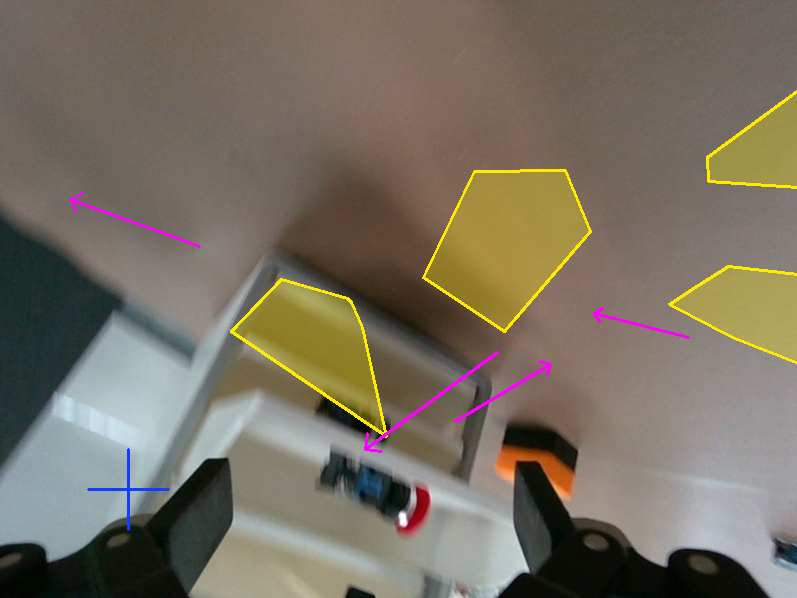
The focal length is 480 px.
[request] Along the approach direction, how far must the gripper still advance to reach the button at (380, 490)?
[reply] 6.5 in.
